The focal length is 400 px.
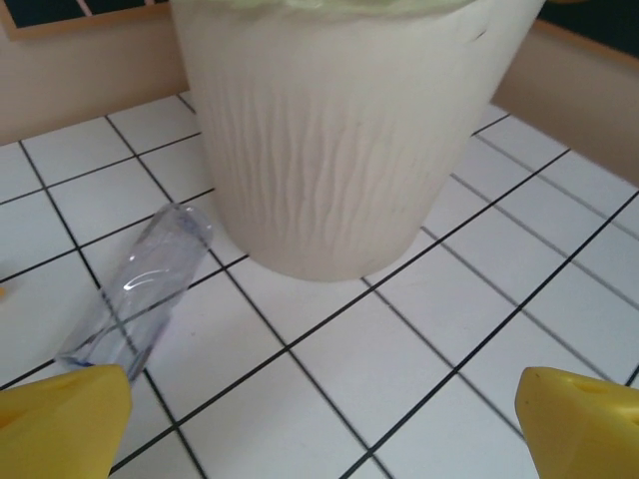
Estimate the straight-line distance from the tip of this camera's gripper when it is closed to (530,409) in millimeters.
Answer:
48

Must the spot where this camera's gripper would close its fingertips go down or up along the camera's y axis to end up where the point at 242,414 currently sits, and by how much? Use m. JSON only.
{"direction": "down", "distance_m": 0.094}

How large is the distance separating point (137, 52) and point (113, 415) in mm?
529

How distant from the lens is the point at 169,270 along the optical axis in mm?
364

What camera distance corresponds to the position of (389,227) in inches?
12.56

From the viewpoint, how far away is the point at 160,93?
551 mm

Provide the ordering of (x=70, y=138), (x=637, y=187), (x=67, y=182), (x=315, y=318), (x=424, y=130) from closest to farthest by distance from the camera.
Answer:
1. (x=424, y=130)
2. (x=315, y=318)
3. (x=67, y=182)
4. (x=70, y=138)
5. (x=637, y=187)

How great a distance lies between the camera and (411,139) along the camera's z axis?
24.0 cm

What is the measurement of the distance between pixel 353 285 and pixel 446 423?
138 mm

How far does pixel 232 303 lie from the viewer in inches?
13.75

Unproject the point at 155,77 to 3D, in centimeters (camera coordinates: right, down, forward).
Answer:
(-22.0, -22.3, 53.2)

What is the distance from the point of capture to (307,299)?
1.174ft

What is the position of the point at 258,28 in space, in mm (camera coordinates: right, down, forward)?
(-28, -102, 188)

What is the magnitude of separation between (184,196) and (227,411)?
0.236 metres

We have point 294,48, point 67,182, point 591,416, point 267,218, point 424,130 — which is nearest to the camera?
point 591,416

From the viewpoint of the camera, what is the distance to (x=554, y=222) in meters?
0.453

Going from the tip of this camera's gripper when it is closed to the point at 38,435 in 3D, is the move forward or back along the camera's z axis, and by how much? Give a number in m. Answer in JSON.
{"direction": "back", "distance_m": 0.029}

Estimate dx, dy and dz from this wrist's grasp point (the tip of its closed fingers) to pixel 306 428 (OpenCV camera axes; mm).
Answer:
(-10, 103, 194)

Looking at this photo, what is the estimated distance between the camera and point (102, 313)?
0.332 metres

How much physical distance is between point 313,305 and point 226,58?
0.216 meters

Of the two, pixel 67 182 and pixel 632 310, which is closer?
pixel 632 310

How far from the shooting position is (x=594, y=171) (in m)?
0.523

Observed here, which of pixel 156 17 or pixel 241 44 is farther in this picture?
pixel 156 17

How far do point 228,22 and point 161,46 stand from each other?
15.19 inches

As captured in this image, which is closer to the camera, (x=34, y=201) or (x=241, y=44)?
(x=241, y=44)

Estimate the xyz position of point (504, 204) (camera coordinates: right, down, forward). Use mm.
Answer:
(221, -45, 465)

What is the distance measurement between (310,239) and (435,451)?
18.3cm
